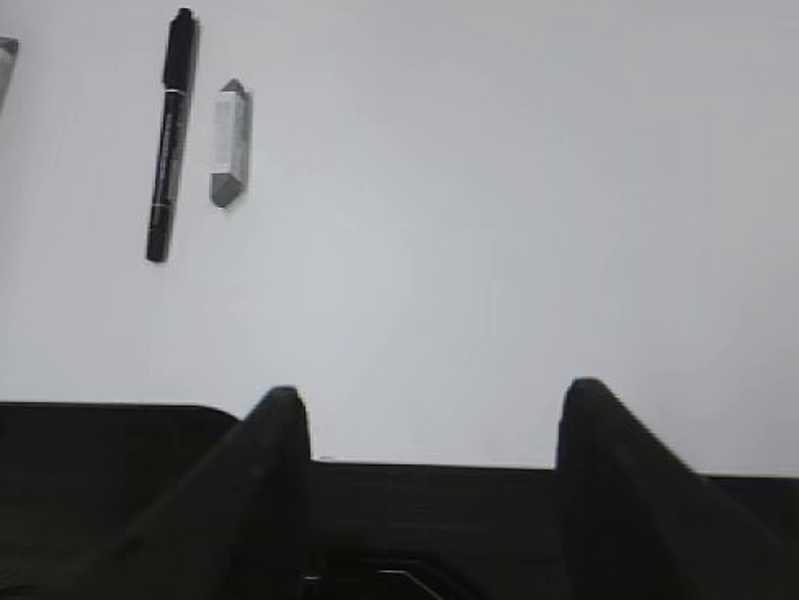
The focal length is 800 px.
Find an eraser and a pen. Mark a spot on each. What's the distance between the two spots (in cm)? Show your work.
Eraser: pixel (231, 110), depth: about 39.7 cm
Pen: pixel (183, 28), depth: about 42.1 cm
Gap across the image: about 5.7 cm
Depth gap = 42.1 - 39.7 = 2.4 cm
Straight-line distance = sqrt(gap across the image^2 + depth gap^2) = sqrt(5.7^2 + 2.4^2) = 6.2 cm
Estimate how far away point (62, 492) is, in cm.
39.6
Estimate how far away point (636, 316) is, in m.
0.359
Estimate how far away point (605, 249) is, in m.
0.369
